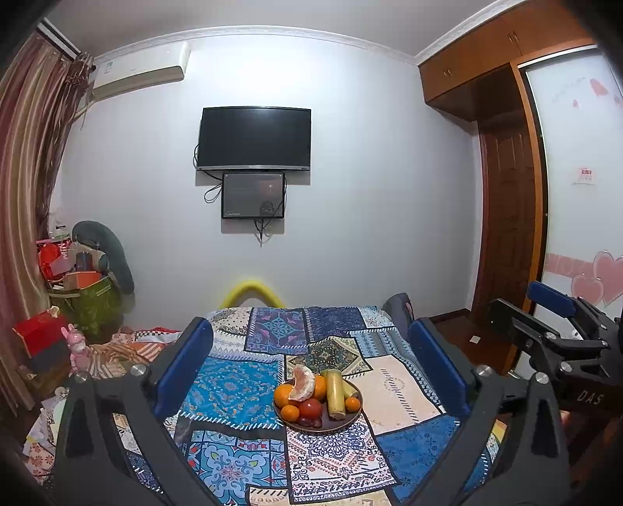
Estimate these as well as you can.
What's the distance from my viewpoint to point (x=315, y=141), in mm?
1514 mm
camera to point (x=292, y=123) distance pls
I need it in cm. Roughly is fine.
140 cm
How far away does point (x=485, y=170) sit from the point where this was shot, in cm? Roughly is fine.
177 cm
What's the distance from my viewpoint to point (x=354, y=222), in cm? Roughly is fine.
166 cm
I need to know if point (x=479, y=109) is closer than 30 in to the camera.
no
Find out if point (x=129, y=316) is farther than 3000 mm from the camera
no
